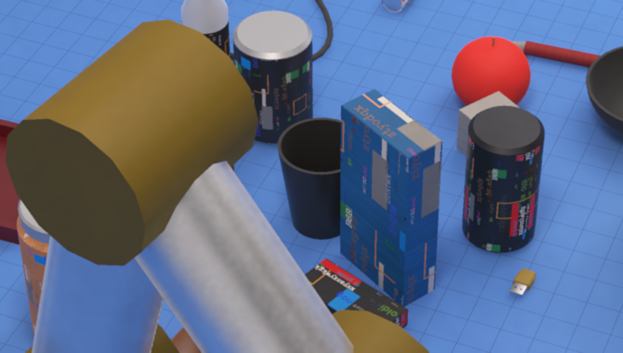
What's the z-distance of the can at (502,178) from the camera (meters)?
1.57
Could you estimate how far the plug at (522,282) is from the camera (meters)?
1.59
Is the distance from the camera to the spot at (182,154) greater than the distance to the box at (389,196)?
no
